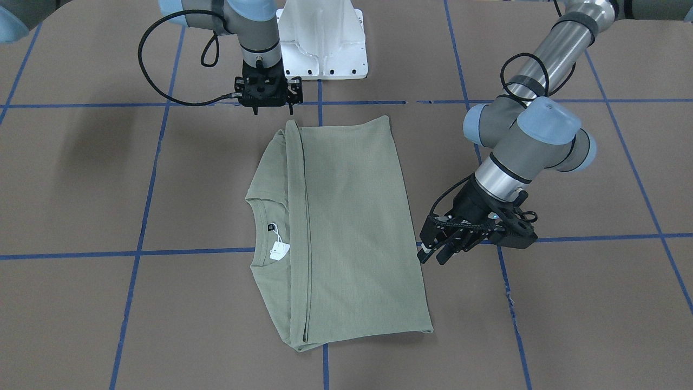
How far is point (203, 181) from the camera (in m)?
0.886
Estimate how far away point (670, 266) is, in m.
0.849
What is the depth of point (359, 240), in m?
0.834
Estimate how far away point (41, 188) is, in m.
0.857
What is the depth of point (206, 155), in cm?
91.9
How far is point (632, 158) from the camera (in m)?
0.972
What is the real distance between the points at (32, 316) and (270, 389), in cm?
50.4
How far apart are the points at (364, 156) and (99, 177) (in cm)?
62.8
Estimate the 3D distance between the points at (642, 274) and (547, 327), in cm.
27.4
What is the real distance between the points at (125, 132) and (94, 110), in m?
0.119
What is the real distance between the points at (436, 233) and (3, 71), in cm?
119.4
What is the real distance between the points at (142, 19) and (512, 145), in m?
1.099
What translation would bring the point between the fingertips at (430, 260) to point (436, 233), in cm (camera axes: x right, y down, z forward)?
-0.6, -5.7, -7.5
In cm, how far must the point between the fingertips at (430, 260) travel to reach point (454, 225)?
10.7
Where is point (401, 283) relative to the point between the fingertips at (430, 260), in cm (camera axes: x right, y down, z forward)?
-3.9, 6.4, 9.1
